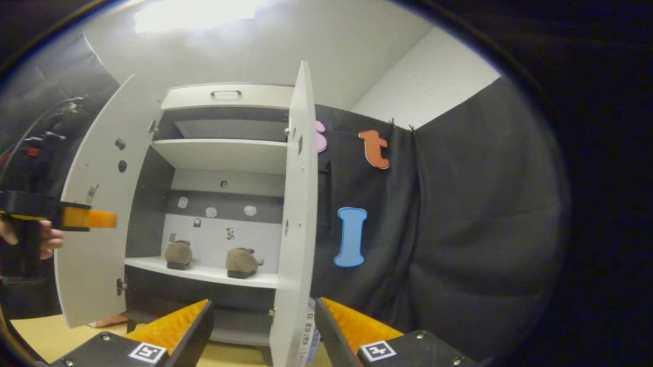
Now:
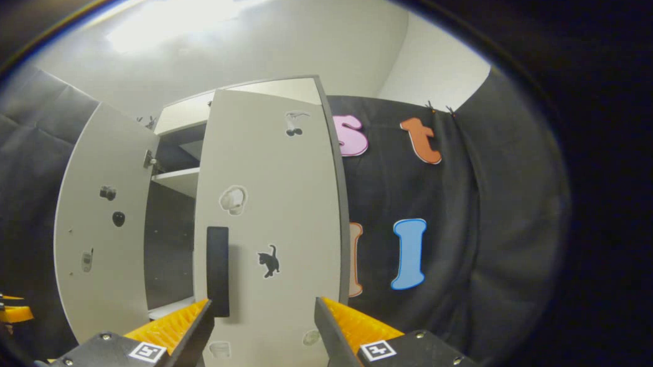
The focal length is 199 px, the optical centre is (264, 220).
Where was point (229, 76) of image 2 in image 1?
[221, 71]
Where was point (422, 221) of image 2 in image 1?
[363, 211]
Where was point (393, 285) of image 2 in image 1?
[336, 262]
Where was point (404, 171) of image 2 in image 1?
[354, 171]
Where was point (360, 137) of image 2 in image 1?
[321, 139]
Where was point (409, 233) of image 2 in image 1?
[352, 219]
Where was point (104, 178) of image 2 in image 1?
[121, 131]
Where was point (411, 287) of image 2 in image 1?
[352, 266]
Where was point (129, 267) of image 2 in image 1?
[119, 209]
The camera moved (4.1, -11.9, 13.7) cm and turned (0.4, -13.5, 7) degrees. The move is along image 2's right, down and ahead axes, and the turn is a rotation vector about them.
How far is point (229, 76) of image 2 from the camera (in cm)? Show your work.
Match in image 1: (221, 71)
Lens distortion: too large to triangulate
Depth by eye ≈ 137.5 cm
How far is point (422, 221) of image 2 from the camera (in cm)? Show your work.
Match in image 1: (363, 211)
Lens distortion: too large to triangulate
Depth by eye ≈ 61.3 cm
